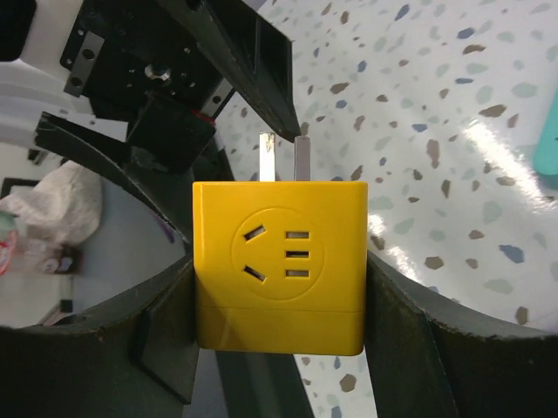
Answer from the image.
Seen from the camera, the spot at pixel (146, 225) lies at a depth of 61.5 cm.
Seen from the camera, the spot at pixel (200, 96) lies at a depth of 23.4 cm.
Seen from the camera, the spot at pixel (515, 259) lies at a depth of 26.7 cm.
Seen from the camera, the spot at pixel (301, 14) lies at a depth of 51.1 cm.
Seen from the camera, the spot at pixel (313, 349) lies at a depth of 11.3 cm.
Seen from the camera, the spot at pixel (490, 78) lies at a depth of 31.3 cm.
